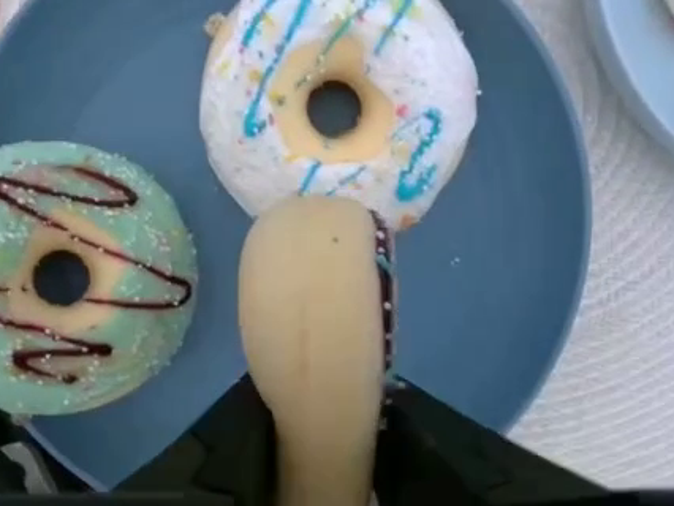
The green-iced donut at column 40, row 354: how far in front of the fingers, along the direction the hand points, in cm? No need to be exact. Along where the gripper points, the separation between its tips and the green-iced donut at column 40, row 354 is 4 cm.
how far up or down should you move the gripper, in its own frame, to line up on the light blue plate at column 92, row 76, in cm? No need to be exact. The TCP, moving up or down in the gripper's frame to center on the light blue plate at column 92, row 76, needs to go 6 cm up.
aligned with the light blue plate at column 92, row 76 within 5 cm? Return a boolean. False
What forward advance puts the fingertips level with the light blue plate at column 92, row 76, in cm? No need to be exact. To be level with the light blue plate at column 92, row 76, the gripper must still advance 8 cm.
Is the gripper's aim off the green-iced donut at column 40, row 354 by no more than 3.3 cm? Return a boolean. False
